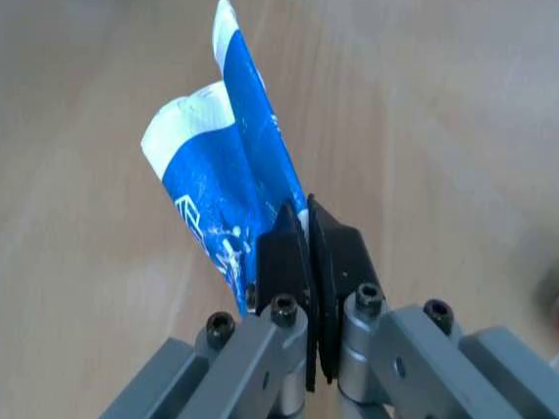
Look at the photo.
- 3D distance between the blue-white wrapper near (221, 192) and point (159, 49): 275 millimeters.
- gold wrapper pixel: Not in this picture.
